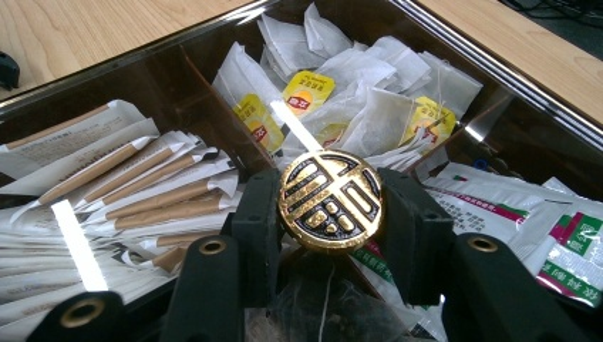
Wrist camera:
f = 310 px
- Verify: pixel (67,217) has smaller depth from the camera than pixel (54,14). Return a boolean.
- True
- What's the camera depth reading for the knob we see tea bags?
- About 3.5 inches
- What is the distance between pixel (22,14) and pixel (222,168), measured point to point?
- About 10.3 inches
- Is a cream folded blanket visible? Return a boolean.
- False
